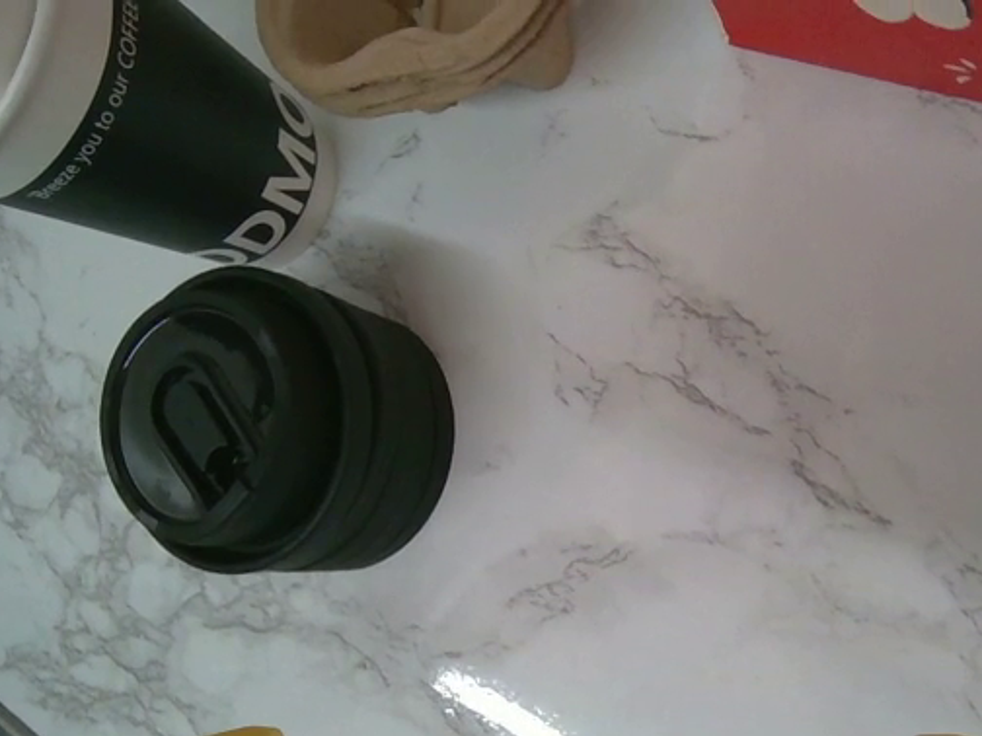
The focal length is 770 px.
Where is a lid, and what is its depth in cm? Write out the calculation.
Position in the image: (223, 400)
Opposite edges: (222, 291), (222, 550)
Span in the image = 550 − 291 = 259 px
Actual span ≈ 7.1 cm
Distance = focal length × actual span ÷ span in the image = 770 × 7.1 ÷ 259 = 21.1 cm
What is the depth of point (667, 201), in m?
0.23
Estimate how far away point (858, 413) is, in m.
0.20
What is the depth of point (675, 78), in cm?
22.9
